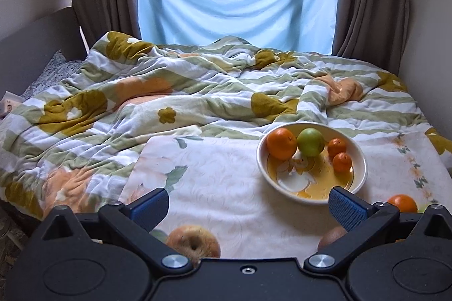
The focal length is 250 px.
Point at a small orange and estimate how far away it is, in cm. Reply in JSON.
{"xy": [281, 143], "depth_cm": 42.3}
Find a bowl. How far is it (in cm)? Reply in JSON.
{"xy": [305, 179], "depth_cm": 41.2}
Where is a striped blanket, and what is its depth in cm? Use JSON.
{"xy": [71, 146], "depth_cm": 71.8}
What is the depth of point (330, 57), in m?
1.33
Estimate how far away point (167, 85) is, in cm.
95.0
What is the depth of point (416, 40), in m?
1.09
